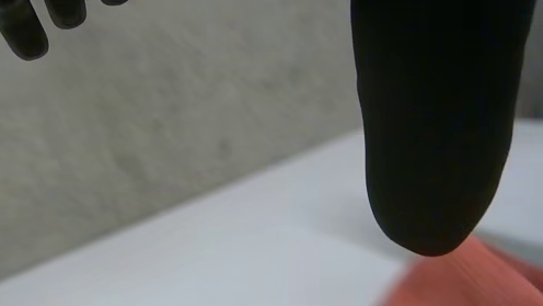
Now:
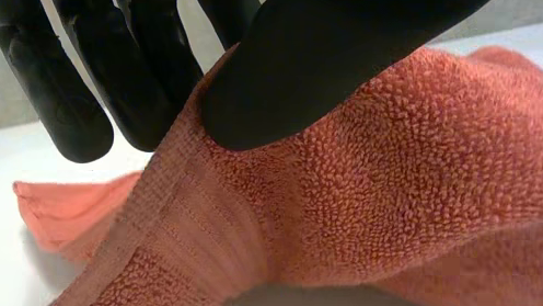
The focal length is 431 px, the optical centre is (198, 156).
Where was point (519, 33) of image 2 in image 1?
[348, 142]
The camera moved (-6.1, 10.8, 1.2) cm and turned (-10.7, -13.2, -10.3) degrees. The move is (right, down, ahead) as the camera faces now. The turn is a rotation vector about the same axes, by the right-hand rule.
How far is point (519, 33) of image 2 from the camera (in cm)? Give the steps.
In image 1: (348, 142)
Lens distortion: small
Corrected for the turn = (348, 142) rotated by (10.7, 13.2, 10.3) degrees = (483, 94)
Shift in y = 94 - 33 = 61 px
Pixels from centre = 94 - 156 = -62 px
Depth = (focal length * move down - pixels from centre * move ahead) / shift = (431 * 10.8 - (-62) * 1.2) / 61 = (4654.8 - (-74.4)) / 61 = 4729.2 / 61 = 77.5 cm
